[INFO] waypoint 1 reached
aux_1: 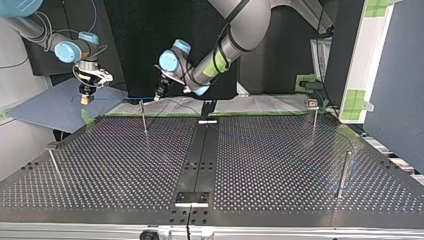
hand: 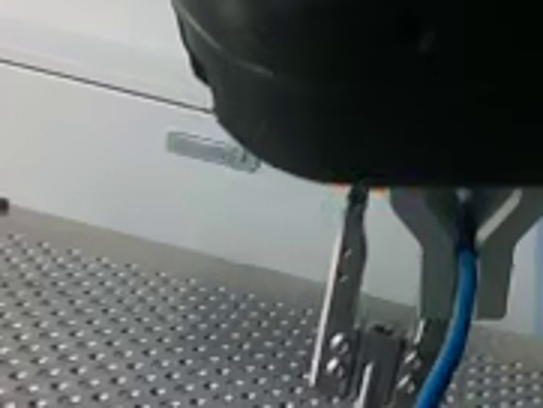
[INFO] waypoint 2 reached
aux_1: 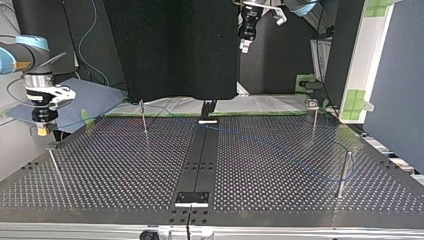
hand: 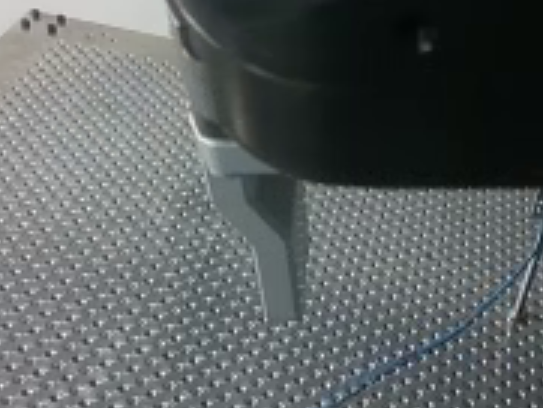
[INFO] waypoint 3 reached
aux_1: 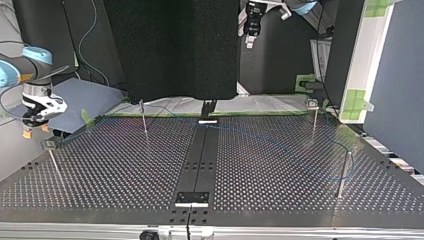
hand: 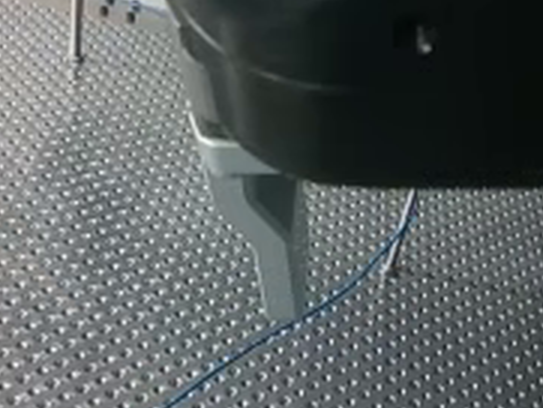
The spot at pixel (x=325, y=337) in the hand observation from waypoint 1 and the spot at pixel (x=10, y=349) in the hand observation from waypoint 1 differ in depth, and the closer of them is the spot at pixel (x=325, y=337) in the hand observation from waypoint 1.
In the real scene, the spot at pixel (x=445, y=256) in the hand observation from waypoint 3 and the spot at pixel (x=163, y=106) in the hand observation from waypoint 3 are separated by 13 in, point to point.
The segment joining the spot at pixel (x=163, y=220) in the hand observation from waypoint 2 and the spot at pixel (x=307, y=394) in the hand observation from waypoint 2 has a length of 9 in.
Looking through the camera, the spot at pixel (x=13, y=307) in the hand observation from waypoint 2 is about 29 in away.
